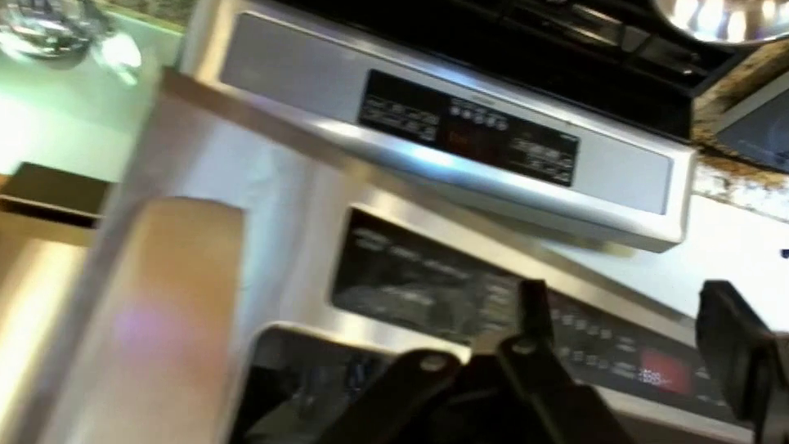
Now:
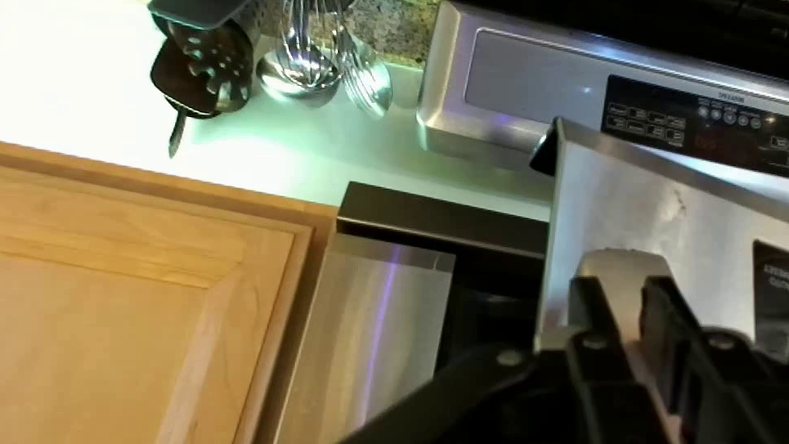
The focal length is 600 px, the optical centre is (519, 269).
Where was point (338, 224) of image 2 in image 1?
[1, 203]
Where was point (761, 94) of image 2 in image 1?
[509, 100]
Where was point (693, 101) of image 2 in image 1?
[448, 101]
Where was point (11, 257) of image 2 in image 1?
out of view
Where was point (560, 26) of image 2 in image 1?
[326, 17]
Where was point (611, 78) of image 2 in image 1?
[373, 73]
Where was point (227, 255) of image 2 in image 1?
out of view
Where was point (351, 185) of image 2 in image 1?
[25, 166]
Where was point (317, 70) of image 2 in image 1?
[56, 33]
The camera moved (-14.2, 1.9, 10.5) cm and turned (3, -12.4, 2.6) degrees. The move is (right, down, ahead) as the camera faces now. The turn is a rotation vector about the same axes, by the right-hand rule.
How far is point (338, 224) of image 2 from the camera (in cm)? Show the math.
In image 1: (1, 203)
Lens distortion: small
Corrected for the turn = (1, 203) rotated by (-3, 12.4, -2.6) degrees = (194, 259)
Shift in x = 194 - 338 = -144 px
Pixels from centre = 194 - 519 = -325 px
Depth = (focal length * move right - pixels from centre * move ahead) / shift = (600 * (-14.2) - (-325) * 10.5) / (-144) = (-8520 - (-3412.5)) / (-144) = -5107.5 / (-144) = 35.5 cm
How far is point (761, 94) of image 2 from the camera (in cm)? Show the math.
In image 1: (509, 100)
Lens distortion: small
Corrected for the turn = (509, 100) rotated by (-3, 12.4, -2.6) degrees = (633, 128)
Shift in x = 633 - 761 = -128 px
Pixels from centre = 633 - 519 = 114 px
Depth = (focal length * move right - pixels from centre * move ahead) / shift = (600 * (-14.2) - 114 * 10.5) / (-128) = (-8520 - 1197) / (-128) = -9717 / (-128) = 75.9 cm
